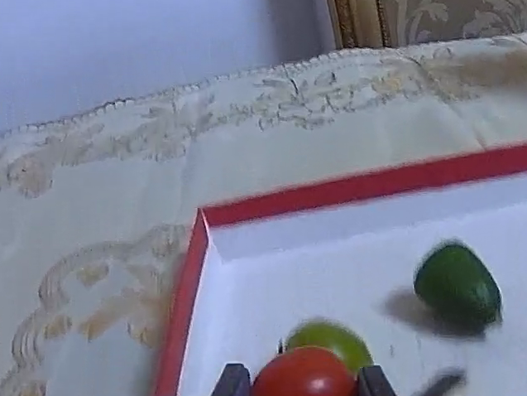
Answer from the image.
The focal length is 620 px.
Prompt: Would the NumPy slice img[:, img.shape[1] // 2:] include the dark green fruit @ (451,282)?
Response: Yes

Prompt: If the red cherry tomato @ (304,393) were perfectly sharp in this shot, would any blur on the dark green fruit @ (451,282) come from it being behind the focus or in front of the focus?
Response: Behind the focus

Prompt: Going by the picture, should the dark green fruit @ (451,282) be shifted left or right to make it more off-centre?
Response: Right

